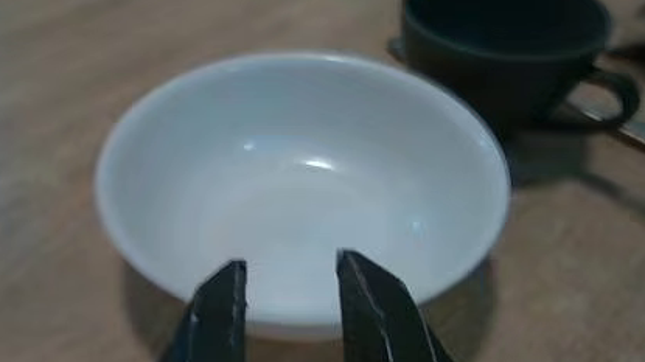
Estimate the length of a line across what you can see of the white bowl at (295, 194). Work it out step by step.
Actual size ~ 15.0 cm
Edge pixels: (97, 194), (509, 194)
Size in pixels = 509 - 97 = 412 px
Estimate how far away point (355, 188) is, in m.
0.29
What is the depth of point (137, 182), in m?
0.26
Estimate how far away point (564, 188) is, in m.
0.30
